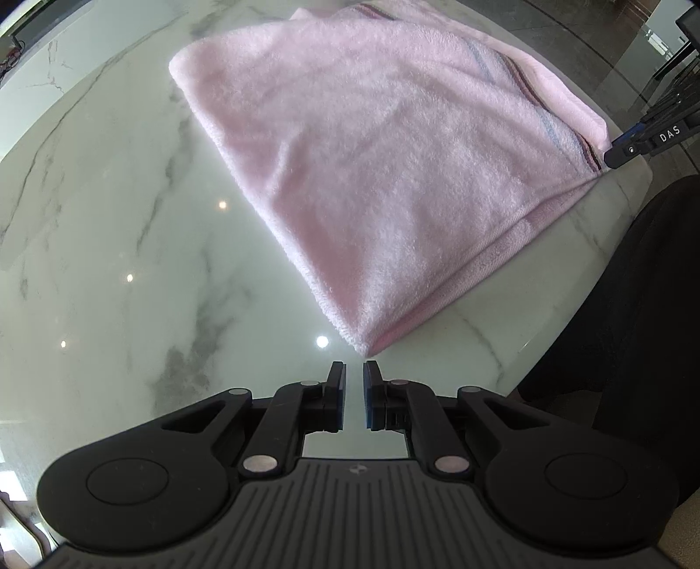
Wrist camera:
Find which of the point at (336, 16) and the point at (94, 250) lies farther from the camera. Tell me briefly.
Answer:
Farther: the point at (336, 16)
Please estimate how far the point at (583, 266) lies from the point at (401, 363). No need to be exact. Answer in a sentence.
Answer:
They're about 16 cm apart.
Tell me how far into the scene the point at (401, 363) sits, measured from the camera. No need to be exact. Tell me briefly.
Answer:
Approximately 18 cm.
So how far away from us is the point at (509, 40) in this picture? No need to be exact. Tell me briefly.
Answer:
28 cm.
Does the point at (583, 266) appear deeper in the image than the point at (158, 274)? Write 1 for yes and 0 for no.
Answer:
1
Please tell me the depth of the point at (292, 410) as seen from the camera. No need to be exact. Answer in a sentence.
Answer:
The point at (292, 410) sits about 8 cm away.
